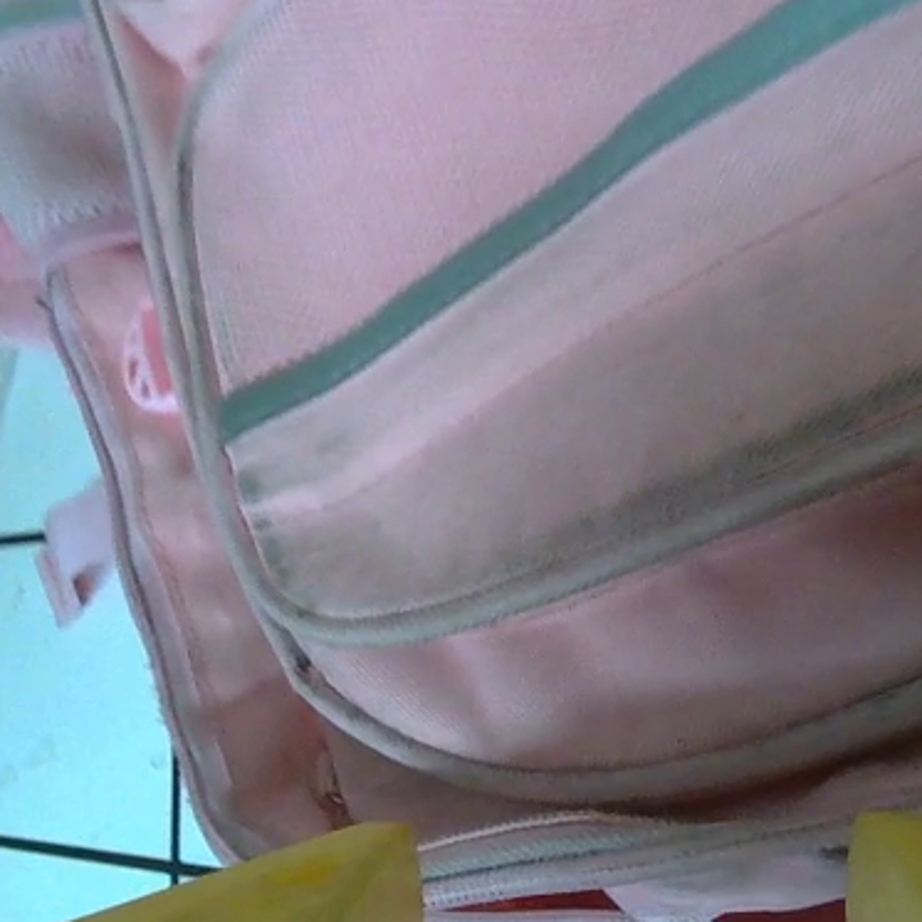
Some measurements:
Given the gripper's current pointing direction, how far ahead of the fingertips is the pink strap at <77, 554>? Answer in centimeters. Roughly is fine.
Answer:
About 20 centimeters.
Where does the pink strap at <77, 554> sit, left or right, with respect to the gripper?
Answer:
Left.
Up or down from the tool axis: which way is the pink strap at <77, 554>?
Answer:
Down.
